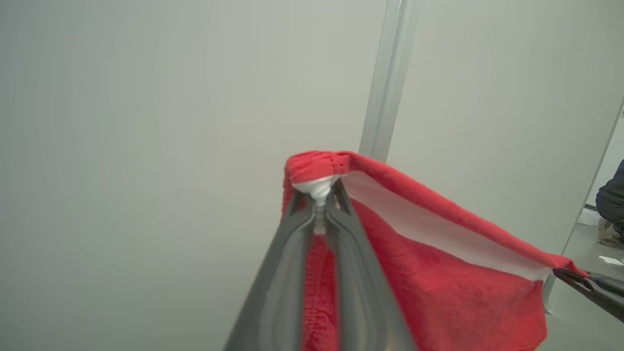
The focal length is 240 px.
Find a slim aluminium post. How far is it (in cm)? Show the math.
Position in the image: (385, 77)
Endpoints: (373, 76), (404, 82)
Apparent span = √((404 - 373)² + (82 - 76)²) = 32 px
Real span ≈ 5.9 cm
Distance = focal length × real span / apparent span = 240 × 5.9 / 32 = 44.2 cm
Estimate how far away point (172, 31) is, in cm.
30.5
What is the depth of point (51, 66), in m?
0.271
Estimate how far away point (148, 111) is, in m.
0.328
